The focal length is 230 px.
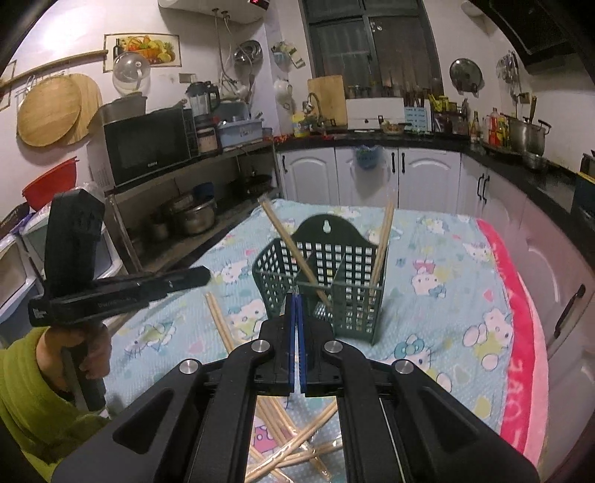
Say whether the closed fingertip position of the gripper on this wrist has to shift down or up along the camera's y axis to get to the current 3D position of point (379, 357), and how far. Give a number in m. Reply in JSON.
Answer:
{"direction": "down", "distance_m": 0.119}

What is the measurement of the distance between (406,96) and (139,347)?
212.3 centimetres

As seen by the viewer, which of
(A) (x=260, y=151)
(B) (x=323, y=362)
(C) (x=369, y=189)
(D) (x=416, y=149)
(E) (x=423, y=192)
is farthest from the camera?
(A) (x=260, y=151)

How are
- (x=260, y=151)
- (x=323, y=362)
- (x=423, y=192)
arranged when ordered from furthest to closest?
(x=260, y=151)
(x=423, y=192)
(x=323, y=362)

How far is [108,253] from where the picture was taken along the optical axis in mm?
684

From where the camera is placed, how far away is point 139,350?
0.312 m

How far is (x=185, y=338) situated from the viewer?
13.39 inches

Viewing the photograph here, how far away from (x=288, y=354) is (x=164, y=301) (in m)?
0.464

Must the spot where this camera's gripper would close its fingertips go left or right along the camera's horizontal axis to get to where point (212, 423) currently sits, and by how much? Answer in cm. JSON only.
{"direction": "left", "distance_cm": 2.3}

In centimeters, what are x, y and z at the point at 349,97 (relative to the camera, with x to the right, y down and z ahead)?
(45.9, -126.3, 163.2)

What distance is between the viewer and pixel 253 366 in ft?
0.229

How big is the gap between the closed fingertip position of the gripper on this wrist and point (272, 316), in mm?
241

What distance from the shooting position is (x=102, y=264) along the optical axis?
64.7 centimetres

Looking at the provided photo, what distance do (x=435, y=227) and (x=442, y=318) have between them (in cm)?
32.6

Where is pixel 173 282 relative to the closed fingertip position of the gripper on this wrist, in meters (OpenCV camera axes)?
(-0.103, -0.004, 0.040)

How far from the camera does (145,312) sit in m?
0.404

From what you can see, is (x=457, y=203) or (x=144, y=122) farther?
(x=457, y=203)

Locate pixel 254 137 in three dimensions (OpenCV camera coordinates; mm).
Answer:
(-278, -718, 1395)

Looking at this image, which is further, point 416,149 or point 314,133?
point 314,133

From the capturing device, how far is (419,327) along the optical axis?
0.955 ft

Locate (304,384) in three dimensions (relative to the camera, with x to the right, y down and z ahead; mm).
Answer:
(3, 46, 64)

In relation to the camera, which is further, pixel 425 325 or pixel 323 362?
pixel 425 325

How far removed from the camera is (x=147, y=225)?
105.7cm

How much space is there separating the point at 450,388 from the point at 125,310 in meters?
0.355

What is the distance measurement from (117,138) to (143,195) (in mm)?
516

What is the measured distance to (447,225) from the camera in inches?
21.21

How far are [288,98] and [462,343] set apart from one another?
202.3 cm
